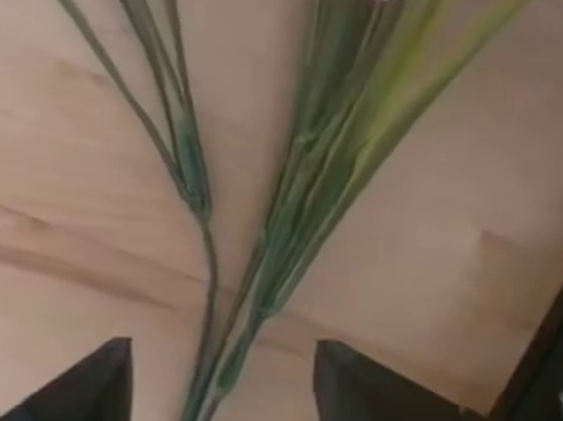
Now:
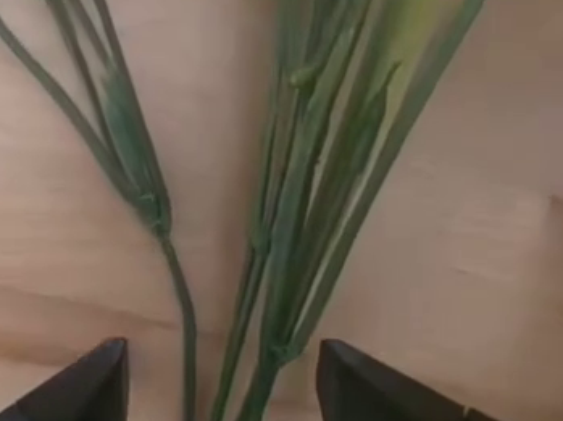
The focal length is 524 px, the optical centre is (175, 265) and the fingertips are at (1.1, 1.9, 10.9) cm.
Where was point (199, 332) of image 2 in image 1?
[219, 286]
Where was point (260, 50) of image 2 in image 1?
[288, 108]
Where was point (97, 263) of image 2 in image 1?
[156, 233]
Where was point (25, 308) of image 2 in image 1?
[104, 256]
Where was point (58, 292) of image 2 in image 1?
[128, 248]
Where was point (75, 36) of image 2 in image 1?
[164, 88]
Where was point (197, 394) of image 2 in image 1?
[212, 327]
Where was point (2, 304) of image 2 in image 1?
[90, 251]
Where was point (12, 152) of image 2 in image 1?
[112, 154]
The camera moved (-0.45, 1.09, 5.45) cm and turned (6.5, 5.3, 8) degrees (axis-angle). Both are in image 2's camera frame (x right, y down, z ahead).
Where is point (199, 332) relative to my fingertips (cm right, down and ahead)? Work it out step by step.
Match in image 1: (219, 286)
Lens distortion: small
With the camera's turn undone = (219, 286) rotated by (-6.5, -5.3, -8) degrees = (177, 343)
Parallax in x = 177 - 199 = -22 px
Pixels from centre = 177 - 175 = 2 px
Depth = (focal length * move right - pixels from centre * move ahead) / parallax = (524 * (-0.45) - 2 * 5.45) / (-22) = (-235.8 - 10.9) / (-22) = -246.7 / (-22) = 11.2 cm
Right of the camera = (x - centre x) * depth / focal length = (199 - 175) * 11.2 / 524 = 0.5 cm
Down from the camera = (y - centre y) * depth / focal length = (332 - 265) * 11.2 / 524 = 1.4 cm
From the fingertips = (right, down, depth) - fingertips = (0.5, 1.4, 11.2) - (1.1, 1.9, 10.9) = (-0.6, -0.5, 0.3) cm
Between the fingers? yes
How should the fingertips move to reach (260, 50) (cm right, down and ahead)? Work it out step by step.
Match in image 1: (288, 108)
Lens distortion: small
With the camera's turn undone = (288, 108) rotated by (-6.5, -5.3, -8) degrees = (218, 162)
Parallax in y = 162 - 50 = 112 px
Pixels from centre = 162 - 265 = -103 px
Depth = (focal length * move down - pixels from centre * move ahead) / parallax = (524 * 1.09 - (-103) * 5.45) / 112 = (571.16 - (-561.35)) / 112 = 1132.51 / 112 = 10.1 cm
Right of the camera = (x - centre x) * depth / focal length = (260 - 175) * 10.1 / 524 = 1.6 cm
Down from the camera = (y - centre y) * depth / focal length = (50 - 265) * 10.1 / 524 = -4.1 cm
From the fingertips = (right, down, depth) - fingertips = (1.6, -4.1, 10.1) - (1.1, 1.9, 10.9) = (0.5, -6.0, -0.8) cm
Between the fingers? no
